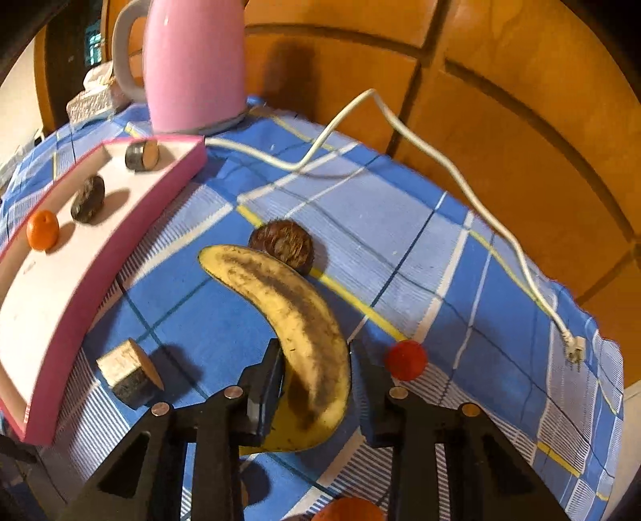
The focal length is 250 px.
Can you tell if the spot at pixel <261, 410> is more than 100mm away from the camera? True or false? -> False.
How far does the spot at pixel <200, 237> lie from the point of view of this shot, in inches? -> 6.5in.
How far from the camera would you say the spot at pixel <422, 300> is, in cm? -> 17.4cm.
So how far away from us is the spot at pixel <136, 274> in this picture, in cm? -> 13.8cm.
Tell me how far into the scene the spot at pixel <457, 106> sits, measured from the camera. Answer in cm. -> 20.7cm.
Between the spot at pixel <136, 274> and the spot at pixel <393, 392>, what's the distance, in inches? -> 6.6in.
